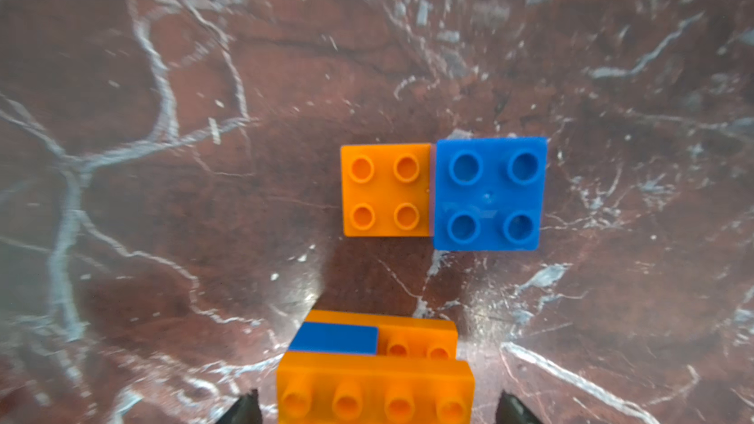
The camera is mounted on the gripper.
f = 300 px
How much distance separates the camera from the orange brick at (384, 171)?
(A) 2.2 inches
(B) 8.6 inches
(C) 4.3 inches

(C)

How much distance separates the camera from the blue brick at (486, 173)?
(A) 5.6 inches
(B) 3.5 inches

(B)

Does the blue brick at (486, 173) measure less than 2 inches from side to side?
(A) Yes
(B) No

(A)

